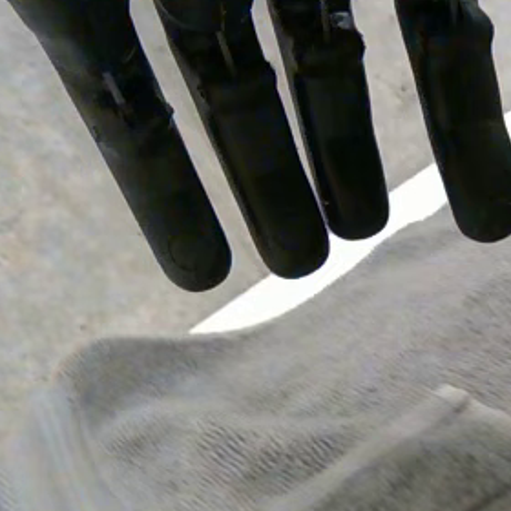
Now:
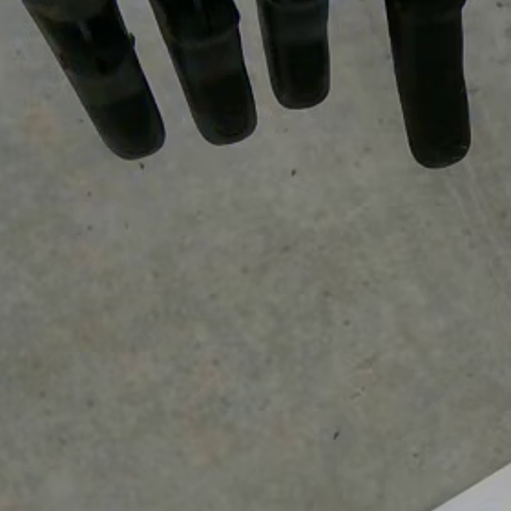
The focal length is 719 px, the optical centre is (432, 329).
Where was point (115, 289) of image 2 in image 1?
out of view
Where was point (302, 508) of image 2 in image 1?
out of view
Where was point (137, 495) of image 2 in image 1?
out of view
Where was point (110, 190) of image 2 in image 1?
out of view
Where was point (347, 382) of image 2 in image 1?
out of view
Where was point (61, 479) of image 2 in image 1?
out of view
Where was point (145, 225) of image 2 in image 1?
out of view
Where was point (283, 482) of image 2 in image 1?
out of view
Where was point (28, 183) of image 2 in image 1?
out of view
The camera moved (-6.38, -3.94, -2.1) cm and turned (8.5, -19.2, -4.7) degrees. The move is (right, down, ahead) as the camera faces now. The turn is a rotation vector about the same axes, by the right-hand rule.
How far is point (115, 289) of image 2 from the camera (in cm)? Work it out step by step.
Same point in image 1: out of view, so can't triangulate
Depth ≈ 58.2 cm
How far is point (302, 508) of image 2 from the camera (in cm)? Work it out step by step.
Same point in image 1: out of view, so can't triangulate
Depth ≈ 61.1 cm
